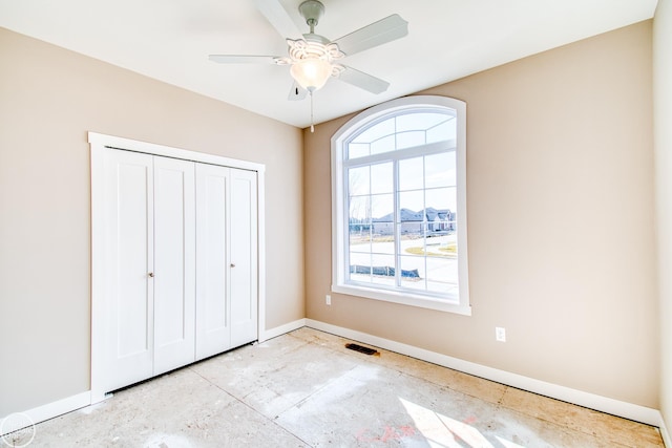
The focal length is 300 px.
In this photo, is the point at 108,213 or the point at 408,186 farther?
the point at 408,186

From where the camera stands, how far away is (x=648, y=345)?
199cm

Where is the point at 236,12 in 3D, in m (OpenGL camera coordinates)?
(-0.61, 1.30, -1.85)

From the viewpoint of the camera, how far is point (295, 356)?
3.10m

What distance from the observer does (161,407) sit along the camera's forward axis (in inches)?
88.3

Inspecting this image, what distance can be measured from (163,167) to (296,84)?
4.94 ft

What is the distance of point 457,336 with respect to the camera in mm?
2777

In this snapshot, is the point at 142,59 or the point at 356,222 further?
the point at 356,222

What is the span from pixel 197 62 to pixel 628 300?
11.8 feet

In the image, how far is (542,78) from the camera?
235cm

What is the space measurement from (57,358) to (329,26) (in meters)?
2.99

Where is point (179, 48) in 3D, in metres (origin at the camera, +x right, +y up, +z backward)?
(-1.16, 1.30, -2.25)

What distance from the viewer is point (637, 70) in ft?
6.61

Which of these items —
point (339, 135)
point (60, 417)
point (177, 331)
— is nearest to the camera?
point (60, 417)

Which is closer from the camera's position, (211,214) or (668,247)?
(668,247)

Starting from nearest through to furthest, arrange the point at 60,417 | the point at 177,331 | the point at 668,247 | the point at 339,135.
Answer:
the point at 668,247 < the point at 60,417 < the point at 177,331 < the point at 339,135

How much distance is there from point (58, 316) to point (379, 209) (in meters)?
2.96

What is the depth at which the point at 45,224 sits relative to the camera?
7.05ft

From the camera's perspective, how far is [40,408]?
2.09m

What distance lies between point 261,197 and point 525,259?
2.71 m

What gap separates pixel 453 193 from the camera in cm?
293

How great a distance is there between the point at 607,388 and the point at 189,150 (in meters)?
3.88

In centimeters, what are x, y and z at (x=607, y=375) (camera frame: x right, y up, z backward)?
(189, -105, -212)
